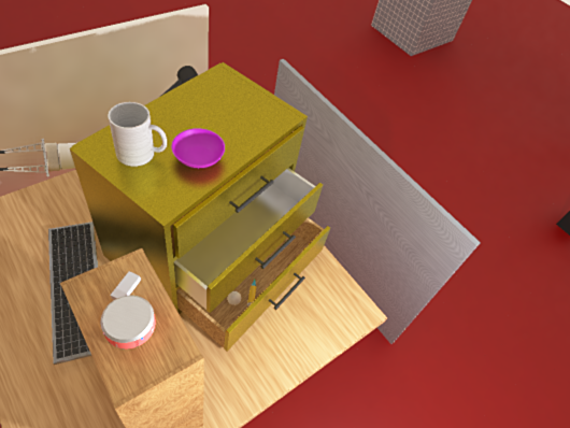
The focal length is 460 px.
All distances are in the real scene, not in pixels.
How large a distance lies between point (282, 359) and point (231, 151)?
0.603 m

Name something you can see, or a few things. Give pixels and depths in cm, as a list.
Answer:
- can [128,322]: 76.1 cm
- mug [133,139]: 97.4 cm
- keyboard [65,265]: 135.0 cm
- bowl [198,147]: 109.4 cm

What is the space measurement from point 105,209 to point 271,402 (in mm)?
660

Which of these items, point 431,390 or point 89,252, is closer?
point 89,252

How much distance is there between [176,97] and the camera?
3.929 feet

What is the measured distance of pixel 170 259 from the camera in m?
1.069

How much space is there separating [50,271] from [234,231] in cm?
55.2

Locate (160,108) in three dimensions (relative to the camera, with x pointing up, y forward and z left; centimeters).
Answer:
(27.0, 116.4, 31.7)

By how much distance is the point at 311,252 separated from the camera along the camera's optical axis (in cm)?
139.0

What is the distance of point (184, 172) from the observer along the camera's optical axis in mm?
1047

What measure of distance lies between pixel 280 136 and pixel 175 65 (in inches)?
26.87

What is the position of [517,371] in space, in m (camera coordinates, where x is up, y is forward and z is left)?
(-0.705, 2.050, -1.043)

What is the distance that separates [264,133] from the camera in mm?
1161

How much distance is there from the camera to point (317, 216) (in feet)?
6.893

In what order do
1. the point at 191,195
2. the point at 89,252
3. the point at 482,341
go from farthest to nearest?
the point at 482,341, the point at 89,252, the point at 191,195

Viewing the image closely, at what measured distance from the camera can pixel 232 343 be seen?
49.65 inches

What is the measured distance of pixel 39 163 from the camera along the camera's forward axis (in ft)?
5.175

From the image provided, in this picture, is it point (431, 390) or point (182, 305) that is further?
point (431, 390)
